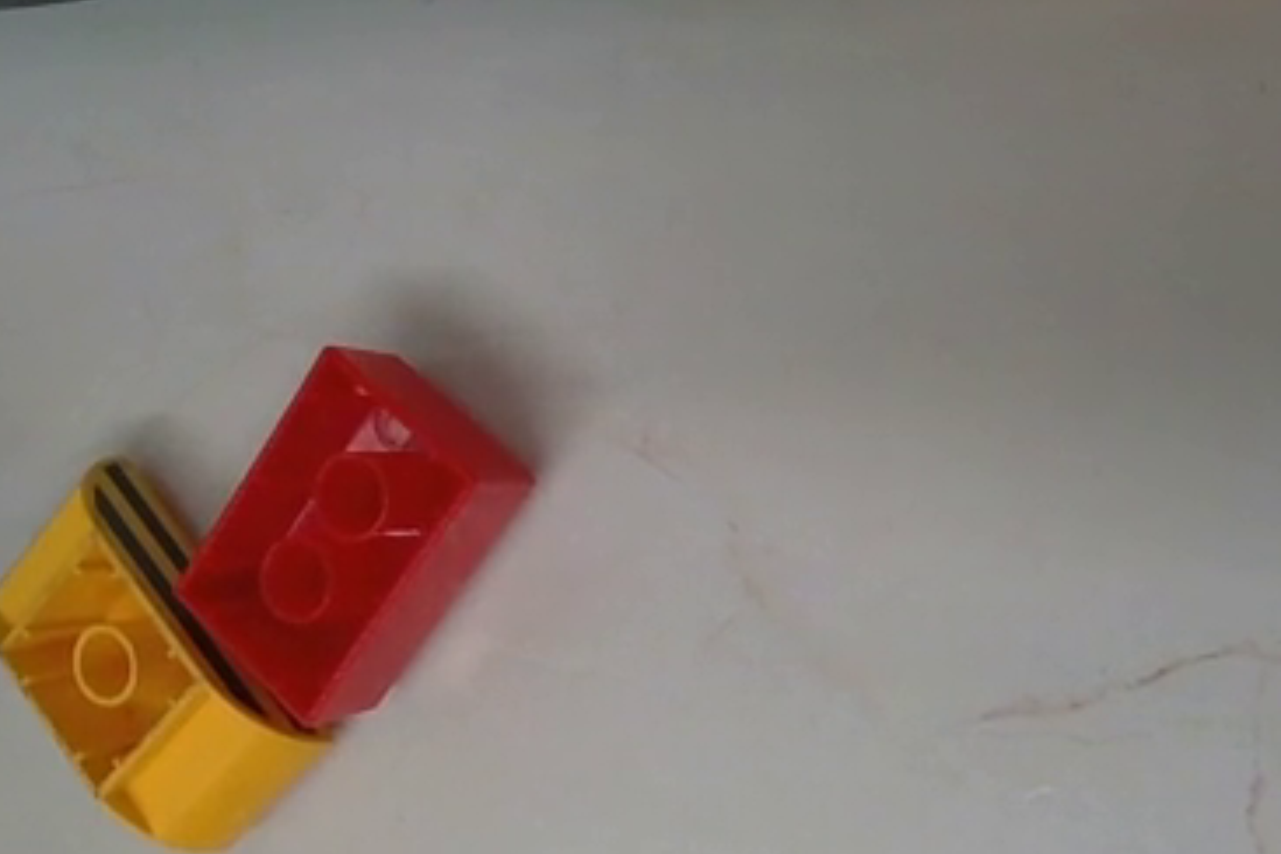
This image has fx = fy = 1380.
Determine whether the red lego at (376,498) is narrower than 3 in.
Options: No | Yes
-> Yes
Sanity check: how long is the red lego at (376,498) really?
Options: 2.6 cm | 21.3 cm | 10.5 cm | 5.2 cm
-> 5.2 cm
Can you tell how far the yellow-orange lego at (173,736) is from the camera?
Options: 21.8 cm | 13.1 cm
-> 21.8 cm
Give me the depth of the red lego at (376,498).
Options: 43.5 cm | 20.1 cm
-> 20.1 cm
